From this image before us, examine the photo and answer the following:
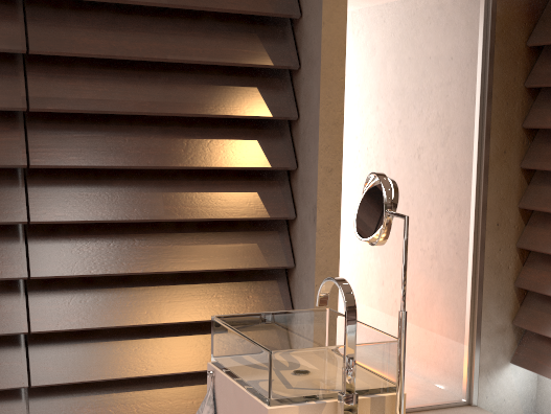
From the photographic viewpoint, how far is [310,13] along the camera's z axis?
3432 mm

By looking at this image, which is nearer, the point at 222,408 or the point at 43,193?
the point at 222,408

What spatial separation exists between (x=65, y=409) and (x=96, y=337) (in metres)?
0.27

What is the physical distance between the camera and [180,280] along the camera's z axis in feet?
11.4

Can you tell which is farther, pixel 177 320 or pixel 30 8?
pixel 177 320

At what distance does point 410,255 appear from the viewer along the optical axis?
4179 millimetres

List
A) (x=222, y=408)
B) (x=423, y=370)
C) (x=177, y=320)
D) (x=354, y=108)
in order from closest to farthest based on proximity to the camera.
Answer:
(x=222, y=408) → (x=177, y=320) → (x=354, y=108) → (x=423, y=370)

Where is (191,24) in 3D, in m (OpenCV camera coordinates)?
(-0.30, -0.66, 3.41)

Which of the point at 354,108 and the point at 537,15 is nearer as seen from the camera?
the point at 354,108

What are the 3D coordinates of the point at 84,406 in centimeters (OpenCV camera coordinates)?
(-68, 71, 336)

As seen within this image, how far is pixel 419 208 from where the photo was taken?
4.18 metres

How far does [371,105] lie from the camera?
4036 mm

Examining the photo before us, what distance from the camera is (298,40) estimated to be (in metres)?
3.53

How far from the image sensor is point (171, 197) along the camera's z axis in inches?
134

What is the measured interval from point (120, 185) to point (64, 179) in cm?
20

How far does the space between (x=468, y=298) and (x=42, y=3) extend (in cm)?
231

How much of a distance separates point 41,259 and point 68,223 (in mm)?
170

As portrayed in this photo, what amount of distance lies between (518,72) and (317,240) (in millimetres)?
1509

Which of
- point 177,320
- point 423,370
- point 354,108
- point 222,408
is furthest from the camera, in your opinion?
point 423,370

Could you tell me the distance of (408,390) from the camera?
424 cm

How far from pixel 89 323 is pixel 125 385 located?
30 cm

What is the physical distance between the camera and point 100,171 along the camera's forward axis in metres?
3.35

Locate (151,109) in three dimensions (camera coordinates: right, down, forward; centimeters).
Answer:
(-44, -34, 331)
